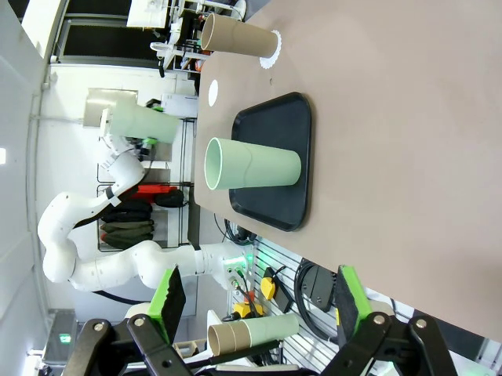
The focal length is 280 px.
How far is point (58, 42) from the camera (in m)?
3.279
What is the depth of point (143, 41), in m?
3.906
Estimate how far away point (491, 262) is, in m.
0.210
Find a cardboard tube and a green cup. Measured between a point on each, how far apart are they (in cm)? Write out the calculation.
Cardboard tube: pixel (225, 34), depth: about 51.1 cm
Green cup: pixel (234, 164), depth: about 43.9 cm
Gap across the image: about 28.0 cm
Depth gap = 51.1 - 43.9 = 7.2 cm
Distance = sqrt(gap across the image^2 + depth gap^2) = sqrt(28.0^2 + 7.2^2) = 28.9 cm
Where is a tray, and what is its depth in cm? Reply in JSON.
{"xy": [278, 123], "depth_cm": 57.8}
